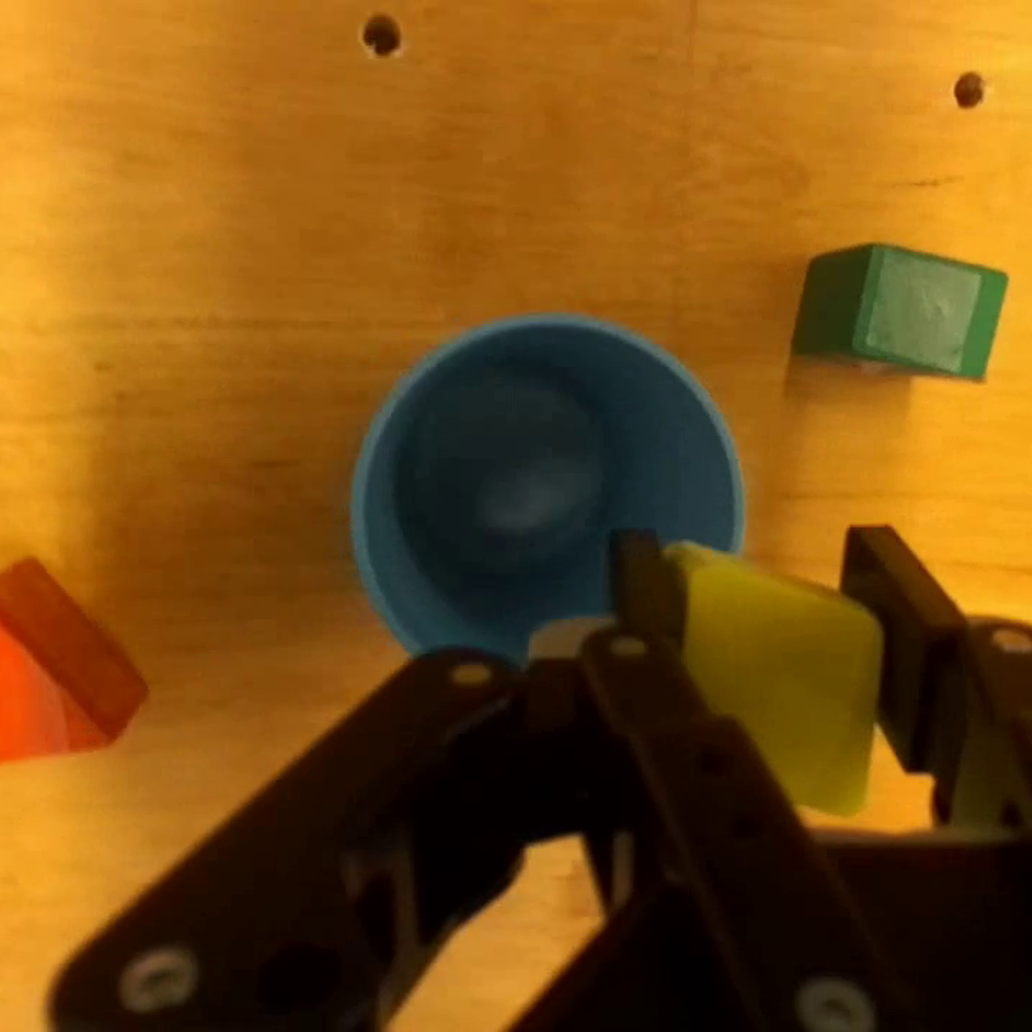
A mislabeled point sits on the green block located at <902, 306> although it was supposed to mark the cup. Is the mistake an offset to the right or left?
Right
To shift a digital zoom from framing the green block located at <902, 306> to framing the cup, which horizontal direction must the view pan in the image, left or right?
Left
